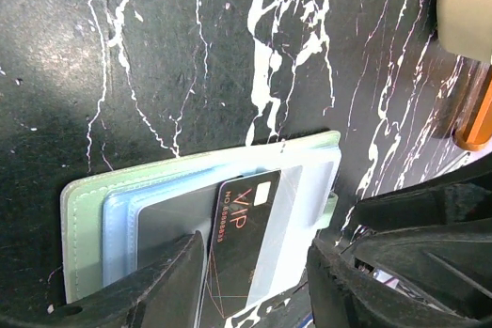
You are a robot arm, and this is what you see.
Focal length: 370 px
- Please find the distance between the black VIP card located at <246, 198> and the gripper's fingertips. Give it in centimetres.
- 2 cm.
